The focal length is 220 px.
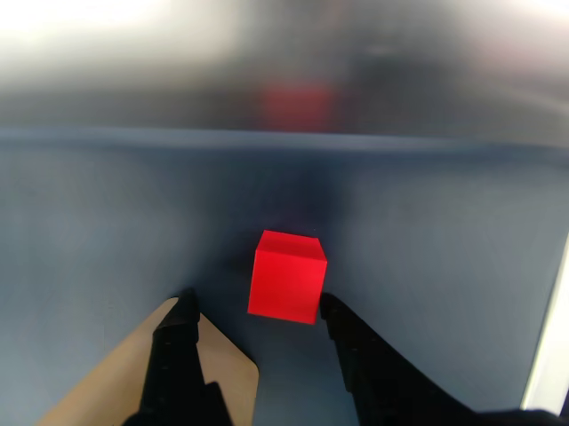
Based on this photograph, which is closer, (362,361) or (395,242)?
(362,361)

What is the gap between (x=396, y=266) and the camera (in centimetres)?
11.6

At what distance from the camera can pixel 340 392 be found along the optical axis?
14.2 centimetres

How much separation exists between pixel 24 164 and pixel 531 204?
255 mm

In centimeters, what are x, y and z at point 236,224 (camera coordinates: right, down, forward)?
(-2.2, 0.7, 11.9)

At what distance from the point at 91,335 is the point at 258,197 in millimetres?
149

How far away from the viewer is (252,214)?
0.116 m

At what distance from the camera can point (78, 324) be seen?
143 mm

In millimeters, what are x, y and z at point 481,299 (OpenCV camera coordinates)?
(107, 46, 114)

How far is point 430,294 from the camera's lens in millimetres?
116

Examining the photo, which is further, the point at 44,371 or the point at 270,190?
the point at 44,371

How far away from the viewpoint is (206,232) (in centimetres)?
12.0

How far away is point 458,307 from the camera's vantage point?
11.7 cm

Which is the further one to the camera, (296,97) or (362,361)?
(296,97)

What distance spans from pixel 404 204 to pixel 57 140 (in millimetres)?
179

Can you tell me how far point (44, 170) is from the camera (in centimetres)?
11.5

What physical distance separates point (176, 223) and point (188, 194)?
0.059ft
